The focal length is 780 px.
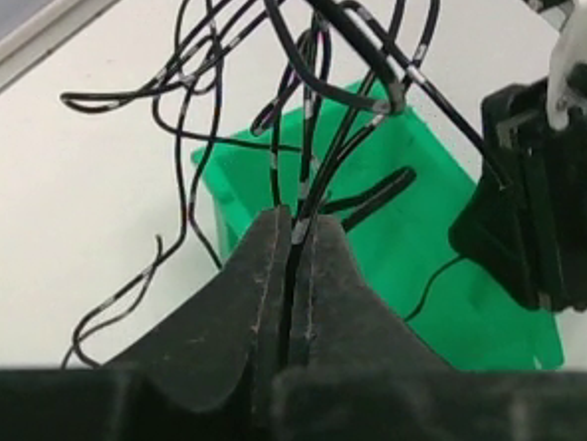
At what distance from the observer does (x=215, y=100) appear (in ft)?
1.651

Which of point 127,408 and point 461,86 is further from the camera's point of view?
point 461,86

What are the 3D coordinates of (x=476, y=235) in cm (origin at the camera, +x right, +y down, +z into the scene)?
(8.7, 0.7, 36.7)

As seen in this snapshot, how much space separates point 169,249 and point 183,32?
17.4 cm

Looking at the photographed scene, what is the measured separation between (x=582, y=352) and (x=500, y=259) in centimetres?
12.1

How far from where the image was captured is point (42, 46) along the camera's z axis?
54.9cm

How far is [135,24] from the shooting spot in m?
0.551

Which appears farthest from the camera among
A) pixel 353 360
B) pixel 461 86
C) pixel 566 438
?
pixel 461 86

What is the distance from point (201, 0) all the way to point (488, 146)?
0.321m

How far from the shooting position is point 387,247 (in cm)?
42.8

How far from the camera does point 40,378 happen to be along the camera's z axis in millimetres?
36

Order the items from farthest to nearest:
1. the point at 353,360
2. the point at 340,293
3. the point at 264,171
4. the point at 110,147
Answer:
1. the point at 110,147
2. the point at 264,171
3. the point at 340,293
4. the point at 353,360

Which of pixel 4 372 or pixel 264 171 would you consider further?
pixel 264 171

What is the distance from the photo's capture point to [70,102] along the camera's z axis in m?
0.514

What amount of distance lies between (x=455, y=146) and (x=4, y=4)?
0.327 m

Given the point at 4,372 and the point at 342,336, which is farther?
the point at 342,336

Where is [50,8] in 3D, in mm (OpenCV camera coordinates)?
(-176, -154, 560)

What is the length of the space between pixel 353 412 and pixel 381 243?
0.398 meters

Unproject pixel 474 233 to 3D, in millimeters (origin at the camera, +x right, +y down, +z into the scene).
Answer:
(87, 6, 368)

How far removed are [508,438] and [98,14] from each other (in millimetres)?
579

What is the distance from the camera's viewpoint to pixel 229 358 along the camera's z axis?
82mm

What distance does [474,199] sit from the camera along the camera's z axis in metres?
0.359

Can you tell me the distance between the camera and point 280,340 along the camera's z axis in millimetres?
89
